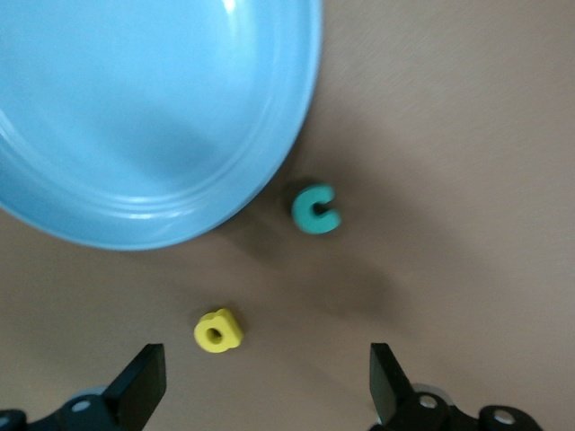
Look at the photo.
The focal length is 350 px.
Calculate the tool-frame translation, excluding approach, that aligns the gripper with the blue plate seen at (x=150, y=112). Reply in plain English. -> You'd move 2.3 in left and 4.5 in up.
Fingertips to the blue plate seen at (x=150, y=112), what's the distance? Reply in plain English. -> About 5.1 in.
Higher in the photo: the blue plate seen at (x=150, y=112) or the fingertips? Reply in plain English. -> The blue plate seen at (x=150, y=112) is higher in the photo.
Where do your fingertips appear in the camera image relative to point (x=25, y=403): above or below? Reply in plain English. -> The fingertips appear above point (x=25, y=403) in the camera image.
